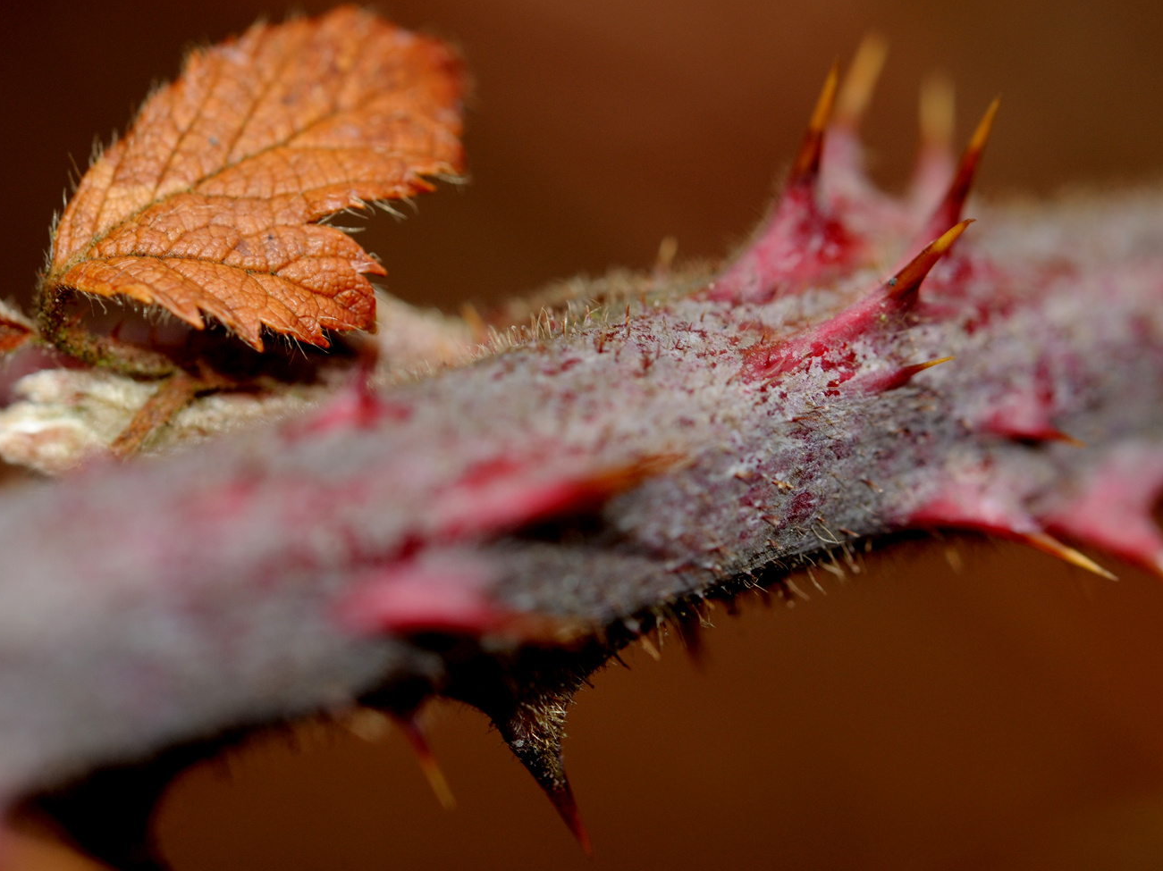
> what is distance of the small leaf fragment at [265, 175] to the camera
3.8cm
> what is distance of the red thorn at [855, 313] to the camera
3.7cm
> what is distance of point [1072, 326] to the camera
4.4cm
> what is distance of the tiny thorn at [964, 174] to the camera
4.0cm
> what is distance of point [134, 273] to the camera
3.6cm
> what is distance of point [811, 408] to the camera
3.6cm
